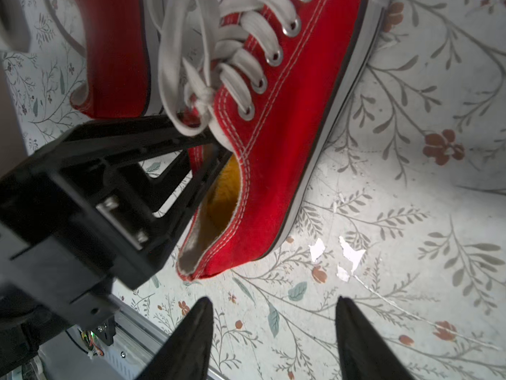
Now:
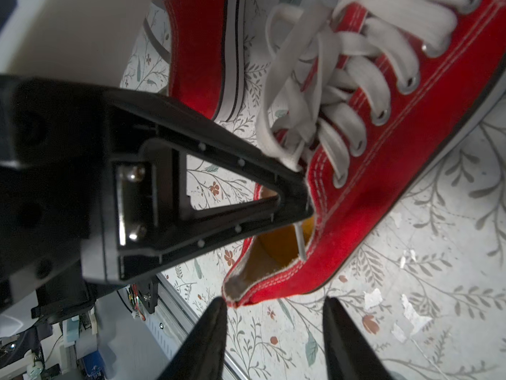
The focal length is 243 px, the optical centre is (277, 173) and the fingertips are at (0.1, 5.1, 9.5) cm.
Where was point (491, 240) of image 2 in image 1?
[395, 166]
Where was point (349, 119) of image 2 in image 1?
[245, 59]
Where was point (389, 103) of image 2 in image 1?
[278, 45]
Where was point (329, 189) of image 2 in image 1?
[238, 123]
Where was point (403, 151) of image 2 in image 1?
[307, 93]
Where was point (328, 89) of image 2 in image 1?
[227, 43]
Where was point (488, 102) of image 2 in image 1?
[363, 41]
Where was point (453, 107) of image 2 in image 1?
[338, 49]
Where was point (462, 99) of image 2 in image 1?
[344, 40]
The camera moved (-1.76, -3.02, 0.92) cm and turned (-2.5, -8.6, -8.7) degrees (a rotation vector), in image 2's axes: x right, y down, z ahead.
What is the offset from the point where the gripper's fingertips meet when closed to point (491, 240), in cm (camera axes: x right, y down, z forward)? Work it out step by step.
In image 1: (395, 166)
Lens distortion: small
Without the rotation = (395, 166) rotated by (2.5, 8.6, 8.7) degrees = (444, 177)
Shift in y = 177 - 240 = -63 px
Pixels from centre = 177 - 173 = 4 px
Depth = (focal length · move down - pixels from centre · move ahead) / shift = (243 · (-3.02) - 4 · 0.92) / (-63) = (-733.86 - 3.68) / (-63) = -737.54 / (-63) = 11.7 cm
Right of the camera = (x - centre x) · depth / focal length = (491 - 277) · 11.7 / 243 = 10.3 cm
Down from the camera = (y - centre y) · depth / focal length = (240 - 173) · 11.7 / 243 = 3.2 cm
Offset = (right, down, depth) - fingertips = (10.3, 3.2, 11.7) - (0.1, 5.1, 9.5) = (10.2, -1.9, 2.2) cm
Would the fingertips close on that exact spot? no
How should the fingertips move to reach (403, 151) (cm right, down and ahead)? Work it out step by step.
In image 1: (307, 93)
Lens distortion: small
Without the rotation = (307, 93) rotated by (2.5, 8.6, 8.7) degrees = (359, 87)
Shift in y = 87 - 151 = -64 px
Pixels from centre = 87 - 173 = -86 px
Depth = (focal length · move down - pixels from centre · move ahead) / shift = (243 · (-3.02) - (-86) · 0.92) / (-64) = (-733.86 - (-79.12)) / (-64) = -654.74 / (-64) = 10.2 cm
Right of the camera = (x - centre x) · depth / focal length = (403 - 277) · 10.2 / 243 = 5.3 cm
Down from the camera = (y - centre y) · depth / focal length = (151 - 173) · 10.2 / 243 = -0.9 cm
Offset = (right, down, depth) - fingertips = (5.3, -0.9, 10.2) - (0.1, 5.1, 9.5) = (5.2, -6.0, 0.7) cm
Would the fingertips close on that exact spot? no
